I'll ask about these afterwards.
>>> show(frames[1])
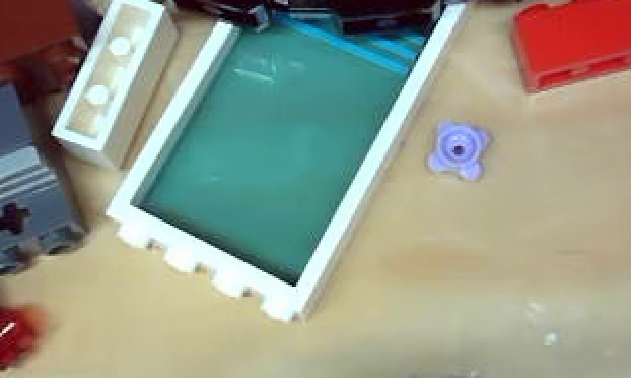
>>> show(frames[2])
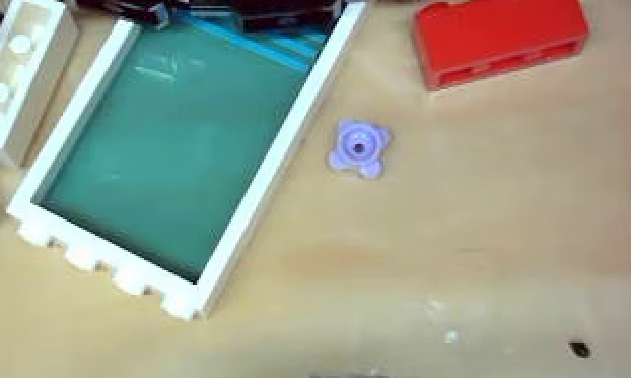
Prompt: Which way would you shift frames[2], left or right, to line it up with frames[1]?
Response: Right.

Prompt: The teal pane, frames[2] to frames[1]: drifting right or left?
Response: Right.

